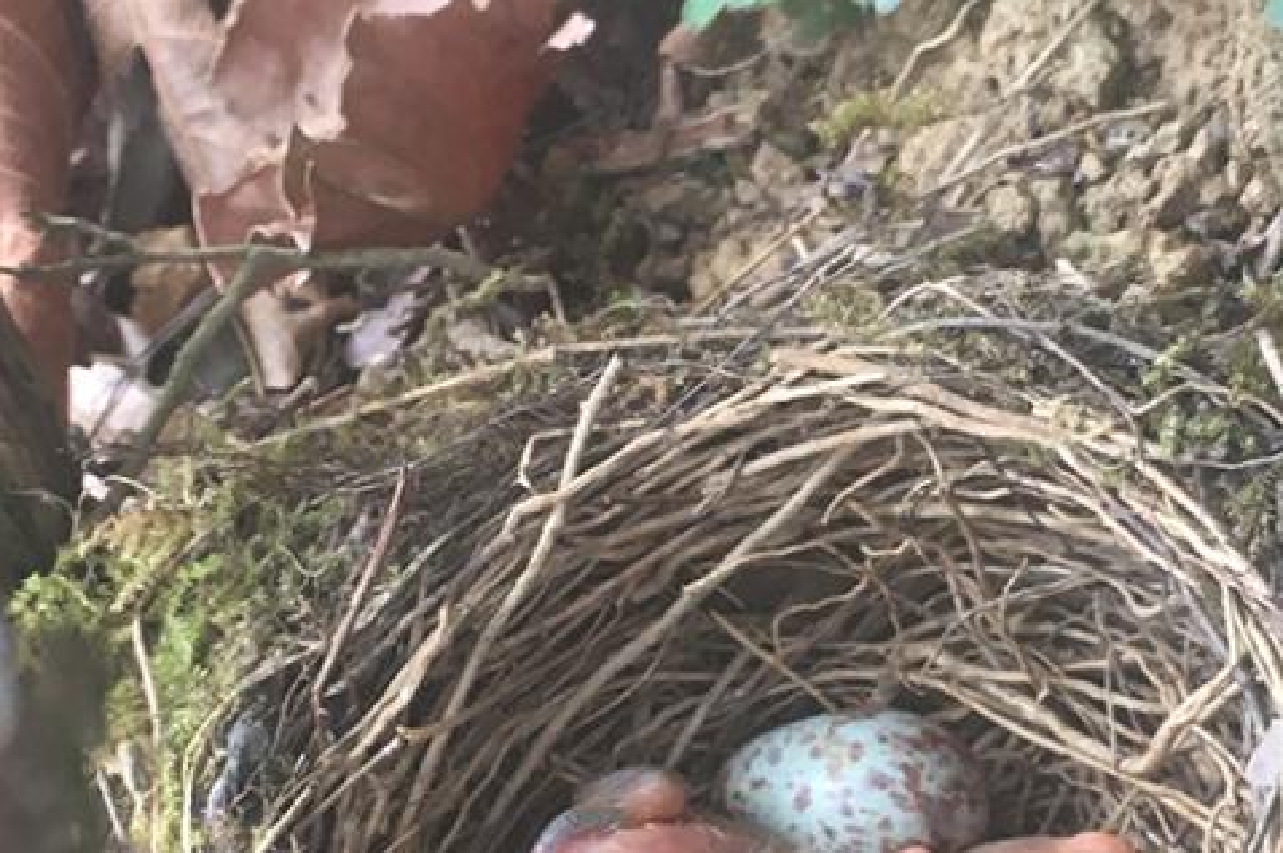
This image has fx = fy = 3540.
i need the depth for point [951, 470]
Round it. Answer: ~36 cm
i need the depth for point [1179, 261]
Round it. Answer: ~35 cm
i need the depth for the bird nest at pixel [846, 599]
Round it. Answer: ~38 cm
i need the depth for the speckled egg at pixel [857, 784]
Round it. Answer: ~37 cm
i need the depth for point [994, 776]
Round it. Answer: ~39 cm
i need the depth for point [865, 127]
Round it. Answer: ~37 cm
